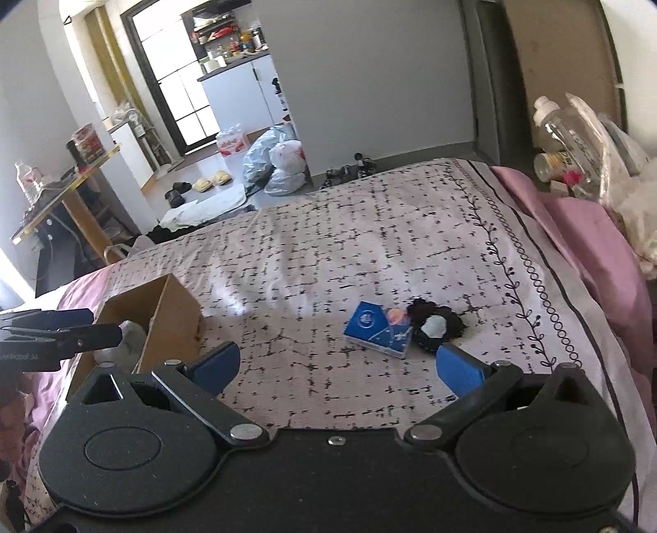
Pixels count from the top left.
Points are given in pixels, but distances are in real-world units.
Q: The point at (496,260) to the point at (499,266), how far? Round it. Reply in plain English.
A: The segment joining the point at (496,260) and the point at (499,266) has a length of 1 cm.
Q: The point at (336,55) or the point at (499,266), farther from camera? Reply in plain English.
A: Checking the point at (336,55) against the point at (499,266), the farther from the camera turns out to be the point at (336,55).
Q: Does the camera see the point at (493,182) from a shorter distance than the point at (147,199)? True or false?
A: True.
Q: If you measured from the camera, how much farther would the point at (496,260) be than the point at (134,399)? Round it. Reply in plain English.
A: Behind the point at (134,399), at a greater camera distance, sits the point at (496,260), by 30 cm.
